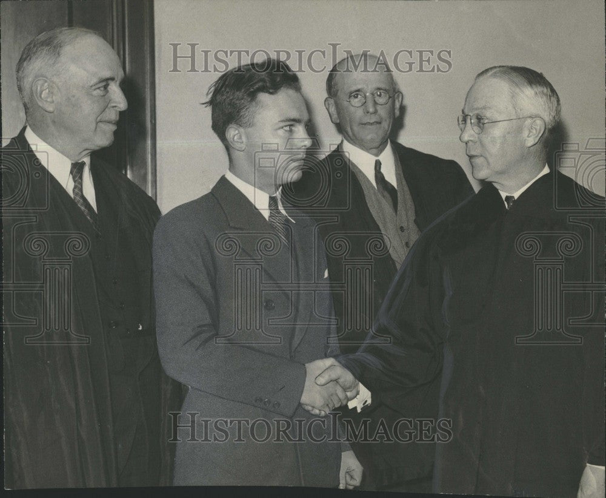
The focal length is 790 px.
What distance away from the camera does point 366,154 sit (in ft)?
13.2

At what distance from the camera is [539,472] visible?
3.85 meters

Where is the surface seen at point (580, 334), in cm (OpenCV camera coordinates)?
(136, 42, 388)

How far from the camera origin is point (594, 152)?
393cm

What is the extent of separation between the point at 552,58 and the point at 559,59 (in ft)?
0.11

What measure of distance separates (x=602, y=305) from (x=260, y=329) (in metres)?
1.68

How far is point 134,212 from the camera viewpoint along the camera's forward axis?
401 centimetres

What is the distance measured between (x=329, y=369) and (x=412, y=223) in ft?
2.76

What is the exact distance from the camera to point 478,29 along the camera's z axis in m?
3.99

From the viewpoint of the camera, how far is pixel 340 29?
3996mm

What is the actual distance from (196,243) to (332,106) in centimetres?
97

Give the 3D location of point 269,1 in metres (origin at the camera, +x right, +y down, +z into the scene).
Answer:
(-0.17, -1.27, 4.05)

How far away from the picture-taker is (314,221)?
3.98 meters

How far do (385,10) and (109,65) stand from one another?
1.42 meters

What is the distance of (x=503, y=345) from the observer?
3.85 meters

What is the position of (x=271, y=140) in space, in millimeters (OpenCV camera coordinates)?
(-155, -539, 3939)

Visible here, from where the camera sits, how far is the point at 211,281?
388 centimetres

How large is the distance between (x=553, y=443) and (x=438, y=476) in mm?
584
